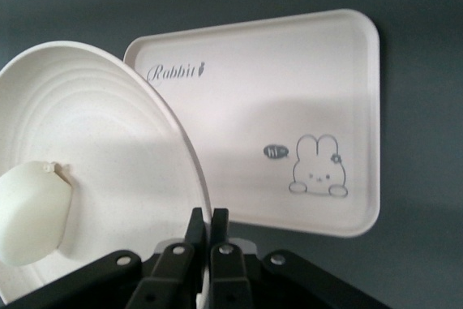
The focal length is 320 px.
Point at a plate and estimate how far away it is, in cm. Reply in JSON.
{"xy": [101, 143], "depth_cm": 18.9}
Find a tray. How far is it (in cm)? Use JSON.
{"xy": [287, 103], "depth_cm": 33.2}
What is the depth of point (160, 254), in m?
0.125
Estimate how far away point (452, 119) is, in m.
0.273
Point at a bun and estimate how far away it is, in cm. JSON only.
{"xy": [23, 216], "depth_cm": 17.9}
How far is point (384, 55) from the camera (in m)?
0.293
